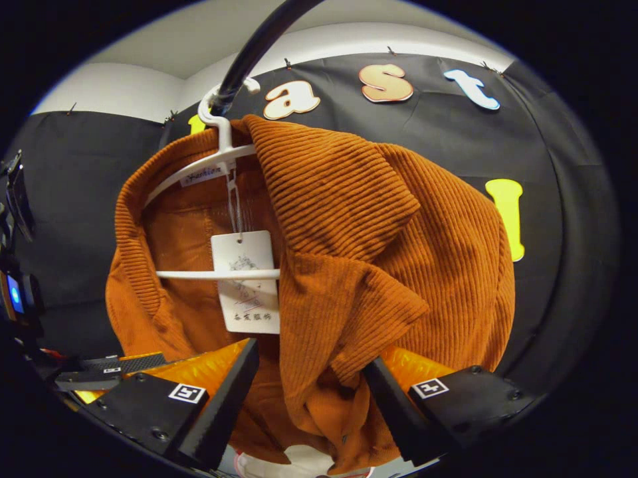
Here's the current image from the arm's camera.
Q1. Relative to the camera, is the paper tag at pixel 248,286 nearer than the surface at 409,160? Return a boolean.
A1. False

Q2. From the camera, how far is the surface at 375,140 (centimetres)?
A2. ~60.0 centimetres.

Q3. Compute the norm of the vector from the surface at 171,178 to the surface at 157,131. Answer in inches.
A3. ~51.5 inches.

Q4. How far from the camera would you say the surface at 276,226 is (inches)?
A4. ~5.8 inches.

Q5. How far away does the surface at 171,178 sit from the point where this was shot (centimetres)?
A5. ~13.9 centimetres.

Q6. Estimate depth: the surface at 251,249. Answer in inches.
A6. ~6.0 inches.

